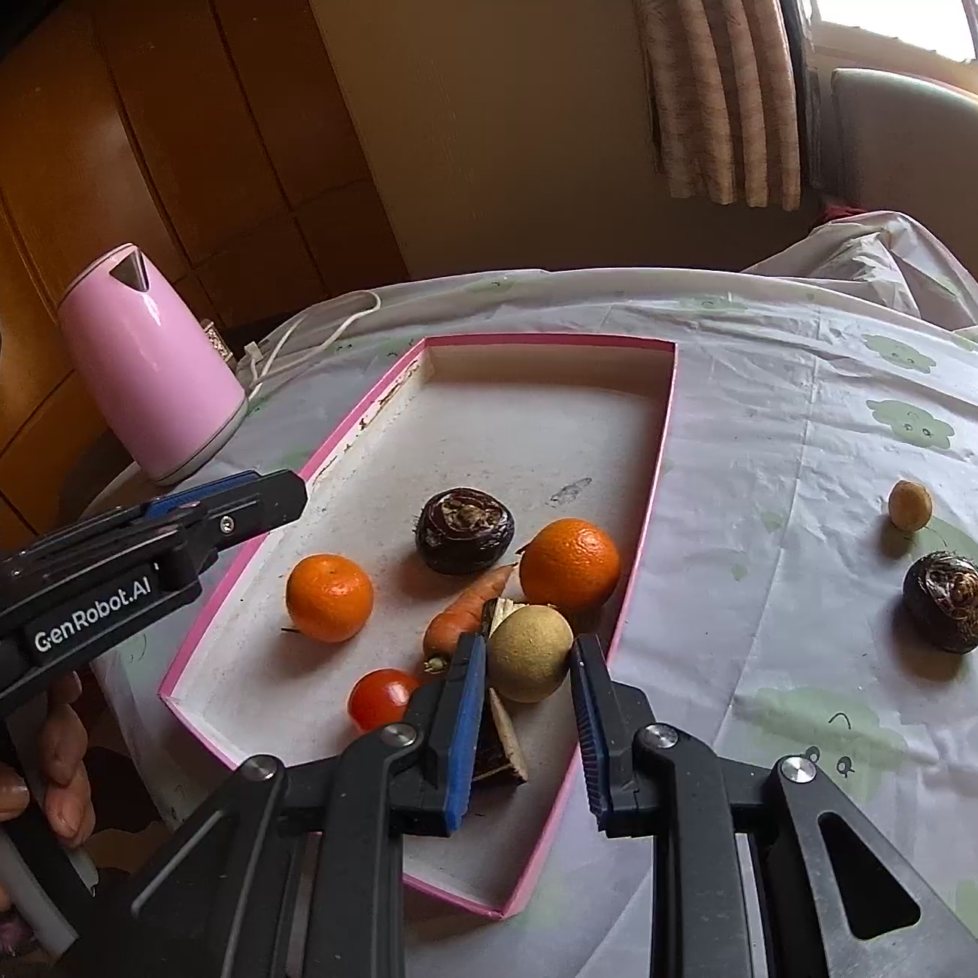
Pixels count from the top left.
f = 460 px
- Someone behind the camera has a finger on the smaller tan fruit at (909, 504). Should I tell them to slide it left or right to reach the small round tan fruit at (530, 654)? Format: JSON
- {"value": "left"}
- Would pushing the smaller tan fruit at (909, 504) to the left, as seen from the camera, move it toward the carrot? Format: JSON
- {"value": "yes"}
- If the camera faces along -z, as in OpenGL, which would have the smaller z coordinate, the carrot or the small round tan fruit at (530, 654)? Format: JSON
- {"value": "the carrot"}
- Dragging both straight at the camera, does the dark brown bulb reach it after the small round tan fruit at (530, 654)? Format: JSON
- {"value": "yes"}
